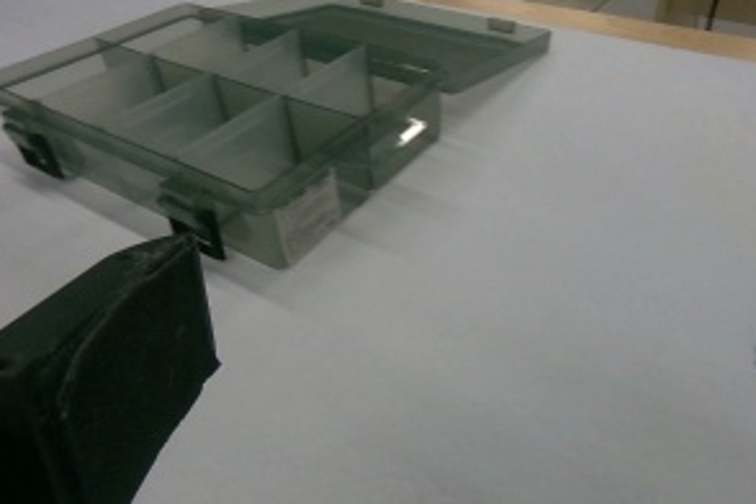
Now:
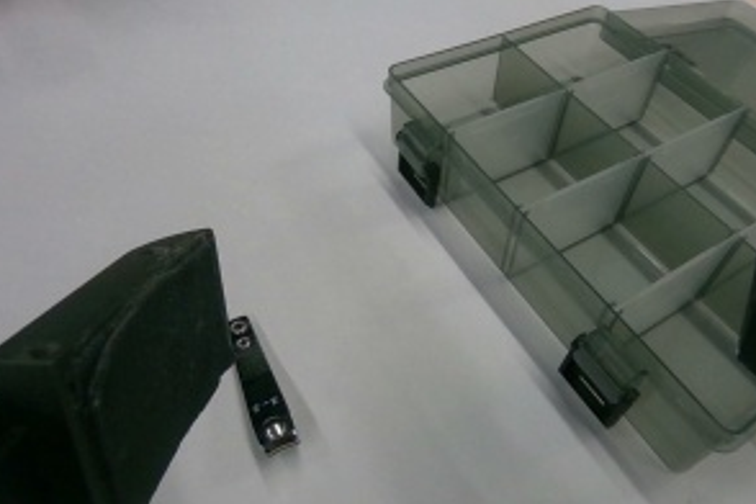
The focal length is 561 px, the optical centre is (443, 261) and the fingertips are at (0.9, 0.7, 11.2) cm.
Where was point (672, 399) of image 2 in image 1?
[227, 199]
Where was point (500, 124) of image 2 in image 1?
[91, 87]
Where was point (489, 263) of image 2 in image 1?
[123, 201]
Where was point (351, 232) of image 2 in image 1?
out of view
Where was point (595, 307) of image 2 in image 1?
[161, 164]
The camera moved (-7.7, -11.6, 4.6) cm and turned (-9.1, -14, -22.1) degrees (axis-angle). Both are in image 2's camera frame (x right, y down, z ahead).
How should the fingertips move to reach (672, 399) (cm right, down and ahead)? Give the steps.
In image 1: (227, 199)
Lens distortion: small
Without the rotation = (227, 199) rotated by (9.1, 14, 22.1) degrees = (420, 63)
Parallax in y = 63 - 399 = -336 px
Pixels from centre = 63 - 261 = -198 px
Depth = (focal length * move down - pixels from centre * move ahead) / parallax = (561 * (-11.6) - (-198) * 4.6) / (-336) = (-6507.6 - (-910.8)) / (-336) = -5596.8 / (-336) = 16.7 cm
Right of the camera = (x - centre x) * depth / focal length = (672 - 443) * 16.7 / 561 = 6.8 cm
Down from the camera = (y - centre y) * depth / focal length = (399 - 261) * 16.7 / 561 = 4.1 cm
Offset = (right, down, depth) - fingertips = (6.8, 4.1, 16.7) - (0.9, 0.7, 11.2) = (5.9, 3.4, 5.5) cm
Between the fingers? no
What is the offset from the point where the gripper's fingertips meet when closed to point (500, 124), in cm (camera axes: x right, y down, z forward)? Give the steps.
In image 1: (91, 87)
Lens distortion: small
Without the rotation = (91, 87) rotated by (9.1, 14, 22.1) degrees = (339, -86)
Parallax in y = -86 - 124 = -210 px
Pixels from centre = -86 - 261 = -347 px
Depth = (focal length * move down - pixels from centre * move ahead) / parallax = (561 * (-11.6) - (-347) * 4.6) / (-210) = (-6507.6 - (-1596.2)) / (-210) = -4911.4 / (-210) = 23.4 cm
Right of the camera = (x - centre x) * depth / focal length = (500 - 443) * 23.4 / 561 = 2.4 cm
Down from the camera = (y - centre y) * depth / focal length = (124 - 261) * 23.4 / 561 = -5.7 cm
Offset = (right, down, depth) - fingertips = (2.4, -5.7, 23.4) - (0.9, 0.7, 11.2) = (1.5, -6.4, 12.2) cm
Between the fingers? no
